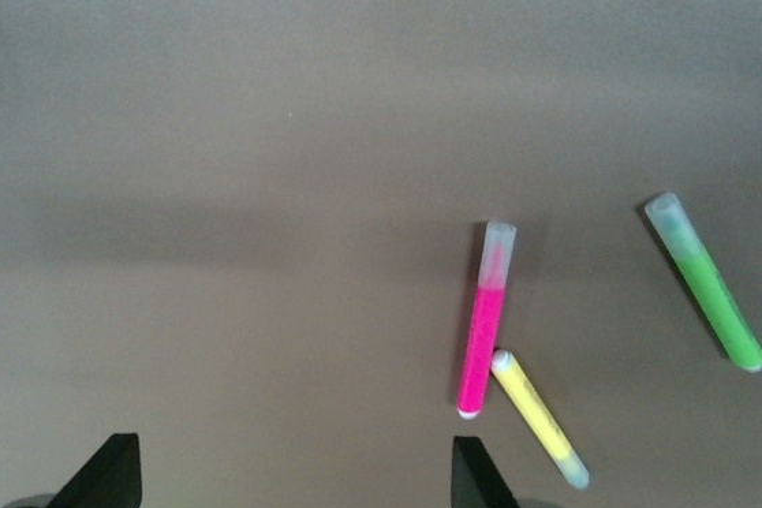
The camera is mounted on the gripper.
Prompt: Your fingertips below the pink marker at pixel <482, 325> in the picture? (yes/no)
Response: Yes.

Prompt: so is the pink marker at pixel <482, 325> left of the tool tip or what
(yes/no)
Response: No

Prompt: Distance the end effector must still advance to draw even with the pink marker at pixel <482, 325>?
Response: Approx. 14.0 centimeters.

